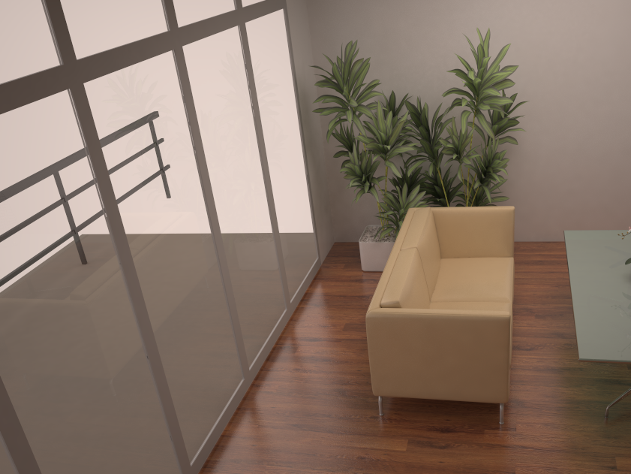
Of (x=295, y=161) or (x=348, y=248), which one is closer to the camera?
(x=295, y=161)

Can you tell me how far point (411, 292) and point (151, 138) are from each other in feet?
6.10

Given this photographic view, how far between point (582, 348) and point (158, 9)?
305 cm

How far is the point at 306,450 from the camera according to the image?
4122 millimetres

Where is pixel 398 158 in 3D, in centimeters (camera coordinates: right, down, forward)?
(82, -77, 659)

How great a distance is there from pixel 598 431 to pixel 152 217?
2.93 metres

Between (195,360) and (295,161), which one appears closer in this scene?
(195,360)

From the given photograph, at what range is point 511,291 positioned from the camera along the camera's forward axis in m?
4.87

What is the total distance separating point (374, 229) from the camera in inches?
260

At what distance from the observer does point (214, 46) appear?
4.39 m

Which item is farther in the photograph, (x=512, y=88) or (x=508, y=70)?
(x=512, y=88)

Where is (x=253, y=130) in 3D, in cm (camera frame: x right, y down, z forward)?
(-45, -78, 500)

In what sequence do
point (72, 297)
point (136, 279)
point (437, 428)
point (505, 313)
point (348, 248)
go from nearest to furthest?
point (72, 297) < point (136, 279) < point (505, 313) < point (437, 428) < point (348, 248)

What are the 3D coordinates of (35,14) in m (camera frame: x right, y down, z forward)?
(-1.13, -0.89, 2.80)

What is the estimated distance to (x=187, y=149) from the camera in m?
4.01

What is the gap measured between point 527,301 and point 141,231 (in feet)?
11.1

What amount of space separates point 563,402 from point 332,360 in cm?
170

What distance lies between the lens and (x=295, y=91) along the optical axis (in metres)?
5.91

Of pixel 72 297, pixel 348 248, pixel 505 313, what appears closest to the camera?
pixel 72 297

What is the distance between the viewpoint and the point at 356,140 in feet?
21.8

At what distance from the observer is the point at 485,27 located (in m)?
5.91

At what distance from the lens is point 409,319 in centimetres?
399

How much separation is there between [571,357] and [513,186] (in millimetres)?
2166
